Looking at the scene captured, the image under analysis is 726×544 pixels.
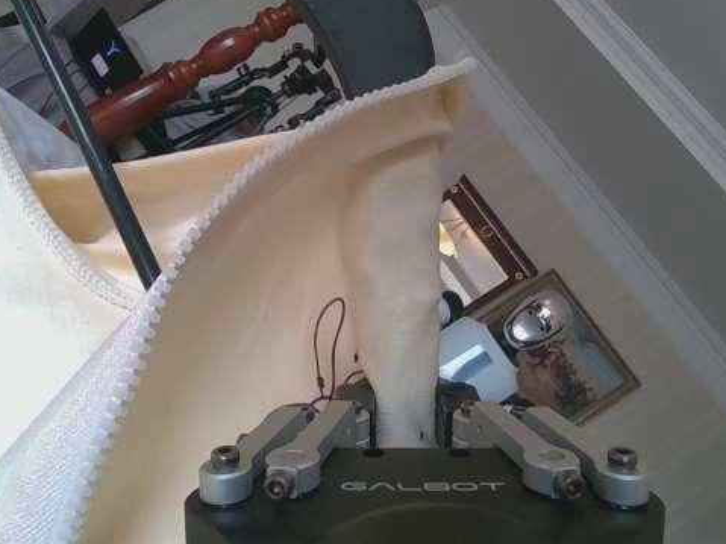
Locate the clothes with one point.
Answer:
[403,287]

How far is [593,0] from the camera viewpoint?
274.7 centimetres

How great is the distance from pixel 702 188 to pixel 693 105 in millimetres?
381

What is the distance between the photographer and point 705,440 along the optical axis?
3171 millimetres

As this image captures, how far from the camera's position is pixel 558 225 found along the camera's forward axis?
3548mm

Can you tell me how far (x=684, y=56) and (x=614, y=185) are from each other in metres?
0.96

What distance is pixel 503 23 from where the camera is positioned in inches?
133.17

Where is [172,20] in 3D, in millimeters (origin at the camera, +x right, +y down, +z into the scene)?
(-1349, -1783, 4174)

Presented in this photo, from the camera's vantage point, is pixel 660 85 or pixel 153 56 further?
pixel 153 56

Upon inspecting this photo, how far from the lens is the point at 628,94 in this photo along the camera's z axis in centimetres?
274.6

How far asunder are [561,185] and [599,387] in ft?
4.00

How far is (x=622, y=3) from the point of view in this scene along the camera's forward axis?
8.595ft

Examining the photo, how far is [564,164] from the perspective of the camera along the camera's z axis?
363.4cm

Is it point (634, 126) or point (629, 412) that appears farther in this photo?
point (629, 412)

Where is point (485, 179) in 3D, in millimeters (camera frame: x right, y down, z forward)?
(763, -575, 3663)

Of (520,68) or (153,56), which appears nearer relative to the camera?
(520,68)

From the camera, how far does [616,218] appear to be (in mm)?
3500

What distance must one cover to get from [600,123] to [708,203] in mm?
714
